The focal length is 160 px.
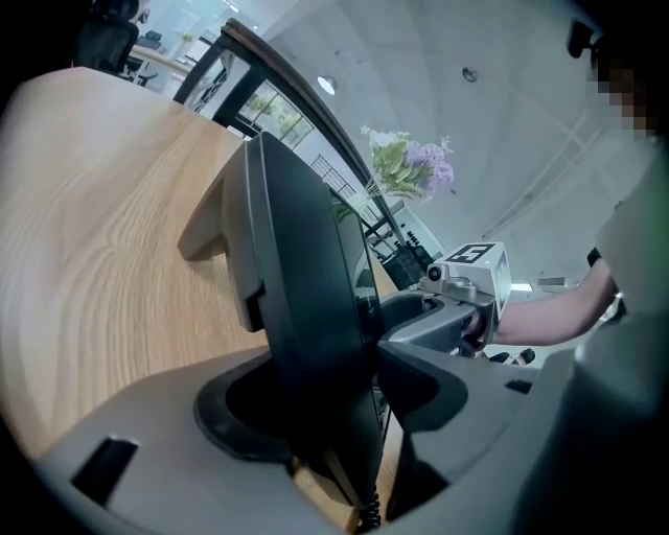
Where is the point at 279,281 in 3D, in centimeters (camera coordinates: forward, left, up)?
(6.6, 2.3, -0.6)

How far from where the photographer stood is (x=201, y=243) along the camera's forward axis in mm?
98

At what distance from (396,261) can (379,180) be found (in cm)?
197.4

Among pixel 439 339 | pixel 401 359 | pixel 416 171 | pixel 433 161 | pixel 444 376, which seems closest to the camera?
pixel 444 376

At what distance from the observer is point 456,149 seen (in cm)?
257.3

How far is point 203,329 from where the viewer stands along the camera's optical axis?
7.9cm

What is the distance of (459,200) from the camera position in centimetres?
354.7

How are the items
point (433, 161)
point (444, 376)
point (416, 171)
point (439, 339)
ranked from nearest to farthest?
point (444, 376) → point (439, 339) → point (433, 161) → point (416, 171)

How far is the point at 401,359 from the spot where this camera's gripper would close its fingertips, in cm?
4.4

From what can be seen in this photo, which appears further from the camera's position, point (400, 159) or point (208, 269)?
point (400, 159)

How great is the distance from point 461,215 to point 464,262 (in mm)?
5382

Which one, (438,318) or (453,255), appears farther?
(453,255)

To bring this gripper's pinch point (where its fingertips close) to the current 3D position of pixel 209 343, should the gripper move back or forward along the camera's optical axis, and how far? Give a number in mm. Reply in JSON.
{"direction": "back", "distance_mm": 33}

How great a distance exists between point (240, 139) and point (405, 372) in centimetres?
58.3

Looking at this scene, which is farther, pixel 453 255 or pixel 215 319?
pixel 453 255

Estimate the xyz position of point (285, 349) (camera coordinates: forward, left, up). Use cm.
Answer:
(6.6, 2.2, -3.7)

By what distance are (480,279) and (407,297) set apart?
81mm

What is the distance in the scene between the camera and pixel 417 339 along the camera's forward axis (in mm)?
95

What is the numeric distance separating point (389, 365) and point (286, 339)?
0.068 metres

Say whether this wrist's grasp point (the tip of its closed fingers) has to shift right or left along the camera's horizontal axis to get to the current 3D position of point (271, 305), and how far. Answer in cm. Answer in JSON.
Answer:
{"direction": "left", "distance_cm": 3.5}

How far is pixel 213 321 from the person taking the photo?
8.7cm

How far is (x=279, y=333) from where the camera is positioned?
66 millimetres

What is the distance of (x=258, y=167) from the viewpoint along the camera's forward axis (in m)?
0.065

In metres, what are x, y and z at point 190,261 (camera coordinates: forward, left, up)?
(0.102, 0.115, 0.005)

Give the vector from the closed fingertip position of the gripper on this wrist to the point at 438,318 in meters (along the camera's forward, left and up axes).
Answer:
(-0.001, -0.076, 0.013)

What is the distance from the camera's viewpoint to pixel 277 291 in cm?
6.6

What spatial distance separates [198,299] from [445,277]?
9.17 inches
